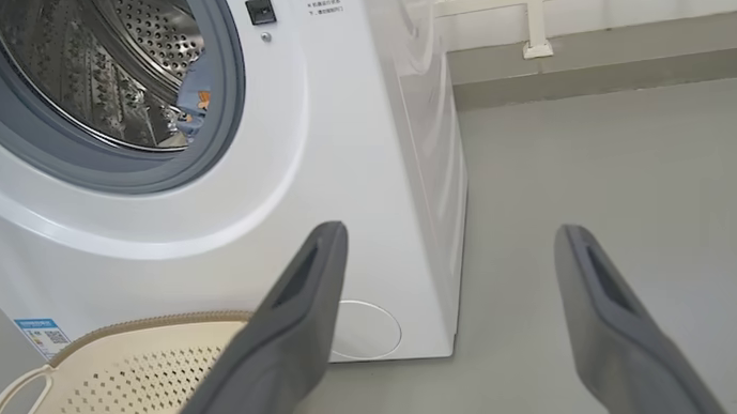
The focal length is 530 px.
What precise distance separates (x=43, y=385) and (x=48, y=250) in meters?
0.149

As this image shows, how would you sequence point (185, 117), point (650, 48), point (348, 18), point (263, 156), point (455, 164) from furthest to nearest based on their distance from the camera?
point (650, 48) > point (455, 164) > point (185, 117) > point (263, 156) > point (348, 18)

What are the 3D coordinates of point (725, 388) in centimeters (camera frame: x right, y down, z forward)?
(36.5, 18.8, 51.5)

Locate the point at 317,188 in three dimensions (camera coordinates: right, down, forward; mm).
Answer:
(-48, -18, 518)

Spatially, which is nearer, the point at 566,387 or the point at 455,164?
the point at 566,387

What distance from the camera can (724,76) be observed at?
1.073m

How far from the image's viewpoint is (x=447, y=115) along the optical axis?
751mm

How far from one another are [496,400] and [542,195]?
0.404 metres

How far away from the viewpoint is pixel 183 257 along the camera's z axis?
2.018 ft

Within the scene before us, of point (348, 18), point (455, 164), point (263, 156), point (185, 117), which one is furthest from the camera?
point (455, 164)

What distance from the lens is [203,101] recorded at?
59.6 centimetres

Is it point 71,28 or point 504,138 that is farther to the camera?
point 504,138

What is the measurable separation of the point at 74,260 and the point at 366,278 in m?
0.342

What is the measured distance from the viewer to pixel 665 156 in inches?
34.66

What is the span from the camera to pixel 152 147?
0.676m

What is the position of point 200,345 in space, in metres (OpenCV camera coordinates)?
(-0.192, 0.159, 0.660)

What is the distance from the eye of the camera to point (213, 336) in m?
0.645

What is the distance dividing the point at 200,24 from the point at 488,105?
0.840 meters

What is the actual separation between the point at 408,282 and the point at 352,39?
268 mm

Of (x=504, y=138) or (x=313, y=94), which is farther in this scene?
(x=504, y=138)

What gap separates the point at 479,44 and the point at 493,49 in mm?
36

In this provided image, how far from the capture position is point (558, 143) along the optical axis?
39.60 inches

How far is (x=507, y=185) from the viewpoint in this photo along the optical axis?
93.3 centimetres
